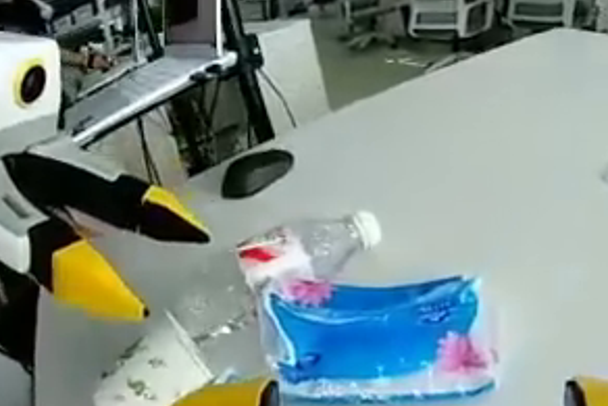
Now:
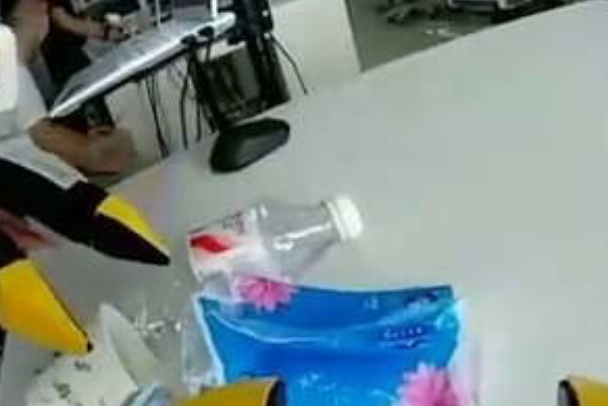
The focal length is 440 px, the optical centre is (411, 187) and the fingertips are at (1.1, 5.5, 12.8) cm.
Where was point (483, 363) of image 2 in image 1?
[499, 328]
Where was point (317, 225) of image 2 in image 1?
[343, 236]
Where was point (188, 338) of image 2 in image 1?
[263, 325]
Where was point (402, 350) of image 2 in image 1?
[432, 324]
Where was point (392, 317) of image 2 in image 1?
[426, 296]
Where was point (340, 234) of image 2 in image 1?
[363, 243]
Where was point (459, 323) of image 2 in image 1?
[477, 298]
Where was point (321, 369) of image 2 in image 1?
[371, 341]
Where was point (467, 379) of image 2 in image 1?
[487, 340]
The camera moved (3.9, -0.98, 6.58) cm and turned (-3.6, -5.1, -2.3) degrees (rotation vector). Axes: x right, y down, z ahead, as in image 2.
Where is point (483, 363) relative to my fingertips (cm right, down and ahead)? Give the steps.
In image 1: (499, 328)
Lens distortion: noticeable, but triangulation still works here
Corrected for the turn = (499, 328) rotated by (3.6, 5.1, 2.3) degrees = (533, 305)
Parallax in y = 305 - 363 = -58 px
Pixels from centre = 305 - 187 = 118 px
Depth = (focal length × move down - pixels from centre × move ahead) / parallax = (440 × (-0.98) - 118 × 6.58) / (-58) = (-431.2 - 776.44) / (-58) = -1207.64 / (-58) = 20.8 cm
Right of the camera ≈ 3.7 cm
Down from the camera ≈ 9.0 cm
Offset = (right, down, depth) - fingertips = (3.7, 9.0, 20.8) - (1.1, 5.5, 12.8) = (2.6, 3.5, 8.0) cm
Between the fingers? no
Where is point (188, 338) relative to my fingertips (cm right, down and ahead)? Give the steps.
In image 1: (263, 325)
Lens distortion: too large to triangulate
Depth ≈ 18.5 cm
Right of the camera ≈ -10.9 cm
Down from the camera ≈ 7.4 cm
Offset = (right, down, depth) - fingertips = (-10.9, 7.4, 18.5) - (1.1, 5.5, 12.8) = (-12.0, 1.9, 5.7) cm
Between the fingers? no
